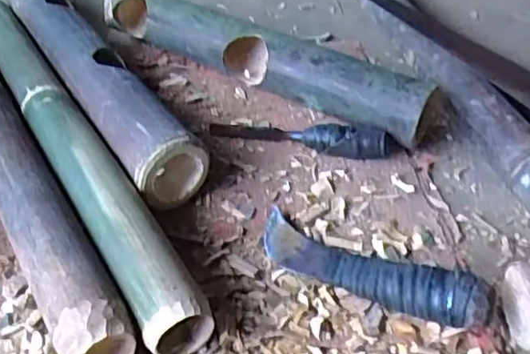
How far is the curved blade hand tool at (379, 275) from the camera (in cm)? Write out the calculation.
Opposite edges: (264, 234), (490, 311)
Real size across the line of sight ~ 21.5 cm
Size in pixels = sqrt((490 - 264)**2 + (311 - 234)**2) = 239 px
Focal length ~ 600 px
Distance from the camera = focal length * real size / size in pixels = 600 * 21.5 / 239 = 54.0 cm
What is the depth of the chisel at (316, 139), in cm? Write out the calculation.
Opposite edges: (211, 134), (398, 143)
Real size across the line of sight ~ 21.6 cm
Size in pixels = sqrt((398 - 211)**2 + (143 - 134)**2) = 187 px
Distance from the camera = focal length * real size / size in pixels = 600 * 21.6 / 187 = 69.3 cm
